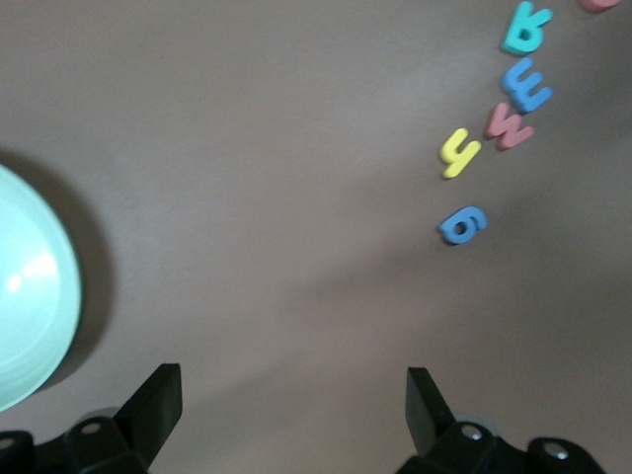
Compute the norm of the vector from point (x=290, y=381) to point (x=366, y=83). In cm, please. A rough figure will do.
roughly 24 centimetres

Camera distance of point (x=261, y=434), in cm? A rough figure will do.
roughly 32 centimetres

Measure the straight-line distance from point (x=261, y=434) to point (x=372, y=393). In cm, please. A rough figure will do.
roughly 10 centimetres

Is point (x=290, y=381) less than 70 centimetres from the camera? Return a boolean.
true

